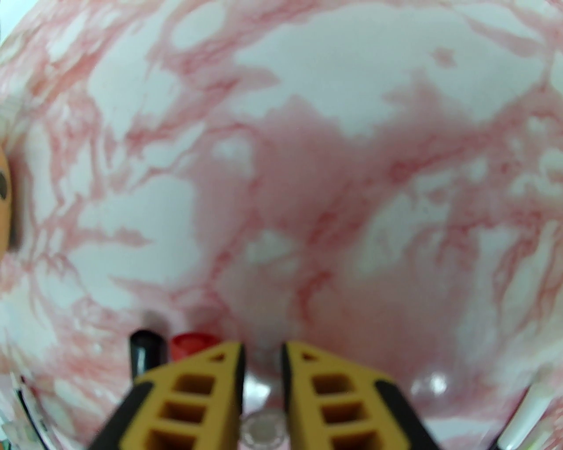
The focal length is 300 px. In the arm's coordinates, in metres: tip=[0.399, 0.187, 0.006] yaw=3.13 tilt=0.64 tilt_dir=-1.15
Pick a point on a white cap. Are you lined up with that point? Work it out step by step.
White cap: pixel (263, 428)
Where the gripper would land if lowered straight down: (275, 351)
Error right in the image ~ -0.003 m
Error up in the image ~ -0.030 m
Image right, in the arm's axes = (cos(yaw), sin(yaw)) = (cos(3.13), sin(3.13)) = (-1.000, 0.012)
Image up, in the arm's axes = (-sin(yaw), cos(yaw)) = (-0.012, -1.000)
Move = error right * image right + error up * image up = -0.003 * (-1.000, 0.012) + (-0.030) * (-0.012, -1.000) = (0.003, 0.030) m
Target = tip + move = (0.399, 0.187) + (0.003, 0.030) = (0.402, 0.217) m
Distance to move = sqrt(0.003**2 + 0.030**2) = 0.030 m
Lined up (within 0.02 m)? 0.030 >= 0.02, so no
